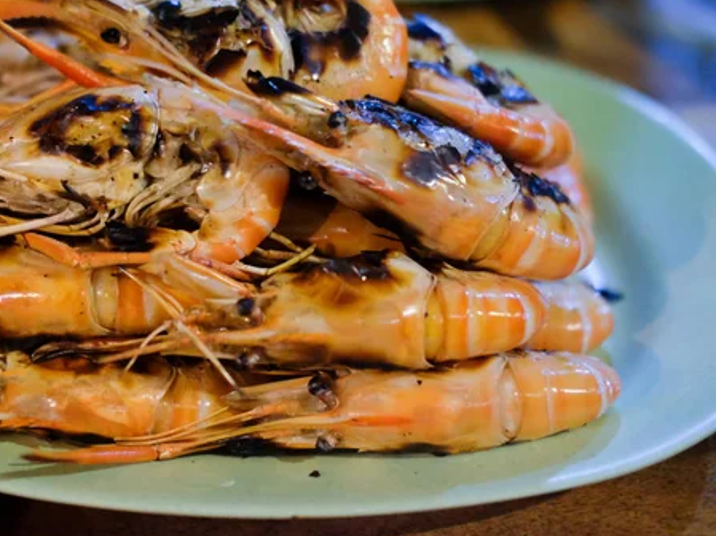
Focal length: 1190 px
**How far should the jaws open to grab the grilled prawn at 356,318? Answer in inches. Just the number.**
1

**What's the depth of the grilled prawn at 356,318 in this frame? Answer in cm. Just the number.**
33

